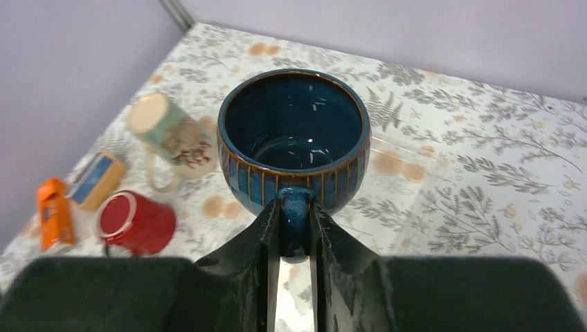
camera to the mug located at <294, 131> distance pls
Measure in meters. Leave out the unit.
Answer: 0.201
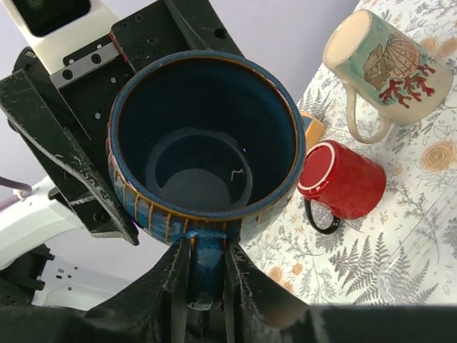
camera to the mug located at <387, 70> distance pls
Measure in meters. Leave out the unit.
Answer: 0.413
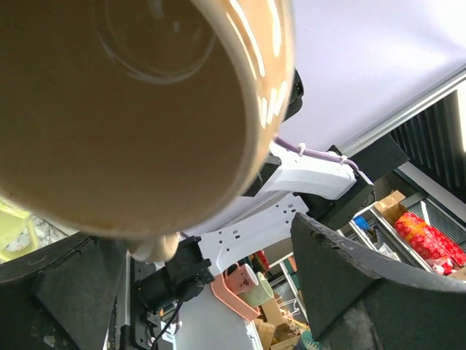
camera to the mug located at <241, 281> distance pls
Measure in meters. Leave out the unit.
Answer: 0.888
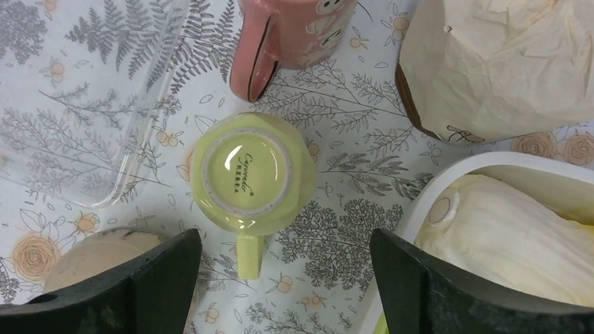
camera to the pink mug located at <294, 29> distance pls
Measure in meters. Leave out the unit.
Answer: 0.209
